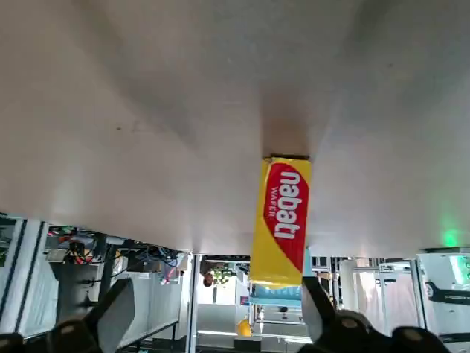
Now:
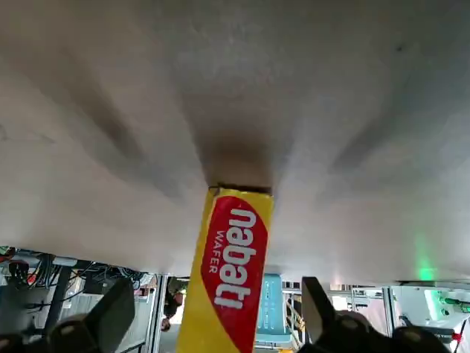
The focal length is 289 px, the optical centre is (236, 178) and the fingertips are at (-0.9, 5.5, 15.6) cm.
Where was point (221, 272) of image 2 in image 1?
[278, 216]
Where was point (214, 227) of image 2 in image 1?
[270, 185]
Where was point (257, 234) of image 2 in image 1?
[301, 188]
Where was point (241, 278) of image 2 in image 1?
[292, 219]
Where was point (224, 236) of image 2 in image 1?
[277, 191]
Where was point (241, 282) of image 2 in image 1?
[292, 221]
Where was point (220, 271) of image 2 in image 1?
[277, 215]
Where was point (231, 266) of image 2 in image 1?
[284, 211]
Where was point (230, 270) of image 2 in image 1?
[283, 214]
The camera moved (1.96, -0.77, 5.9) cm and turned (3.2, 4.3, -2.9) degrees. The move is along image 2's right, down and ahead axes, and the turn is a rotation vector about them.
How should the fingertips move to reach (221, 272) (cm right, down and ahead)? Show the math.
Match in image 1: (278, 216)
Lens distortion: small
Corrected for the turn = (278, 216) rotated by (-3.2, -4.3, 2.9) degrees = (254, 234)
Parallax in y = 234 - 272 = -38 px
Pixels from centre = 234 - 178 = 56 px
Depth = (focal length * move down - pixels from centre * move ahead) / parallax = (289 * (-0.77) - 56 * 5.9) / (-38) = (-222.53 - 330.4) / (-38) = -552.93 / (-38) = 14.6 cm
Right of the camera = (x - centre x) * depth / focal length = (221 - 236) * 14.6 / 289 = -0.8 cm
Down from the camera = (y - centre y) * depth / focal length = (272 - 178) * 14.6 / 289 = 4.7 cm
From the fingertips = (right, down, depth) - fingertips = (-0.8, 4.7, 14.6) - (-0.9, 5.5, 15.6) = (0.1, -0.8, -1.0) cm
Between the fingers? yes
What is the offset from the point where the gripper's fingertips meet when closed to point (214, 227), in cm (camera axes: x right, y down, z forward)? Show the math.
Match in image 1: (270, 185)
Lens distortion: small
Corrected for the turn = (270, 185) rotated by (-3.2, -4.3, 2.9) degrees = (247, 202)
Parallax in x = 247 - 214 = 33 px
Pixels from centre = 247 - 236 = 11 px
Depth = (focal length * move right - pixels from centre * move ahead) / parallax = (289 * 1.96 - 11 * 5.9) / 33 = (566.44 - 64.9) / 33 = 501.54 / 33 = 15.2 cm
Right of the camera = (x - centre x) * depth / focal length = (214 - 236) * 15.2 / 289 = -1.2 cm
Down from the camera = (y - centre y) * depth / focal length = (227 - 178) * 15.2 / 289 = 2.6 cm
From the fingertips = (right, down, depth) - fingertips = (-1.2, 2.6, 15.2) - (-0.9, 5.5, 15.6) = (-0.3, -2.9, -0.4) cm
Between the fingers? no
